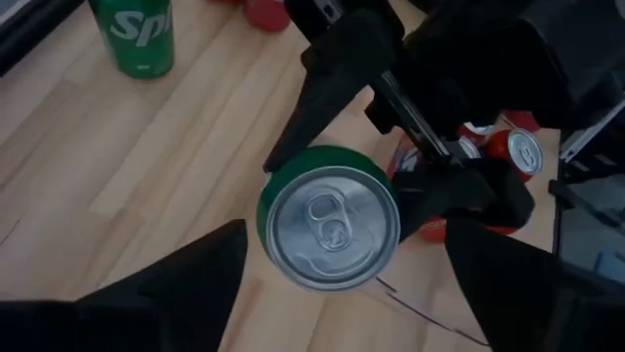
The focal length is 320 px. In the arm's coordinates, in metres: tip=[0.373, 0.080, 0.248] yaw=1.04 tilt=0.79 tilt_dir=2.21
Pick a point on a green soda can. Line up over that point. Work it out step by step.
Green soda can: at (327, 230)
Going straight down, the gripper lands at: (319, 244)
Offset right in the picture: about 0.002 m
Offset up in the picture: about 0.006 m
Picture right, in the arm's axes = (cos(yaw), sin(yaw)) = (cos(1.04), sin(1.04)) = (0.506, 0.862)
Picture up, in the arm's axes = (-sin(yaw), cos(yaw)) = (-0.862, 0.506)
Move = offset right * picture right + offset up * picture up = 0.002 * (0.506, 0.862) + 0.006 * (-0.862, 0.506) = (-0.004, 0.005) m
New position = tip + move = (0.373, 0.080) + (-0.004, 0.005) = (0.369, 0.085) m
Distance to move = sqrt((-0.004)^2 + 0.005^2) = 0.006 m
Lined up to begin with (within 0.02 m)? 0.006 < 0.02, so yes
